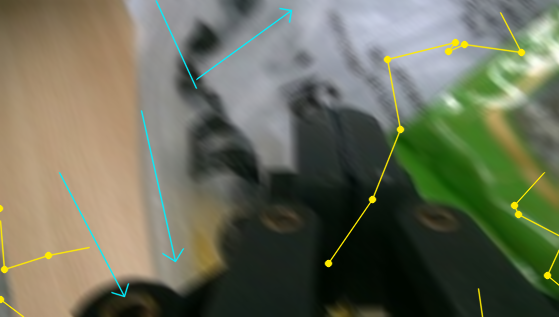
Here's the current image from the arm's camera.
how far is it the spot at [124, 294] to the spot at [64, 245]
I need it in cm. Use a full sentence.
The Euclidean distance from the spot at [124, 294] to the spot at [64, 245] measures 13.8 cm.
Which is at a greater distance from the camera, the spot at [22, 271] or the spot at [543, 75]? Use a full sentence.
From the camera's viewpoint, the farther of the spot at [22, 271] and the spot at [543, 75] is the spot at [22, 271].
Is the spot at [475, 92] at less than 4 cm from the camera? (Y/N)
N.
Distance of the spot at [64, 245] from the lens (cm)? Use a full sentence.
The spot at [64, 245] lies at roughly 18.5 cm from the camera.
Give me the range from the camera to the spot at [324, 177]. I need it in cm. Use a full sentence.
In camera coordinates, the spot at [324, 177] has a depth of 8.1 cm.
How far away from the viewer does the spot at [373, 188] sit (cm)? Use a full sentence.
In this image, the depth of the spot at [373, 188] is roughly 7.7 cm.
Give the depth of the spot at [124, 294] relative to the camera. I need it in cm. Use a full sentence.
The spot at [124, 294] has a depth from the camera of 6.2 cm.
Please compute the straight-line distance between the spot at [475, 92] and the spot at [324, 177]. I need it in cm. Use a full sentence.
The distance from the spot at [475, 92] to the spot at [324, 177] is 4.7 cm.
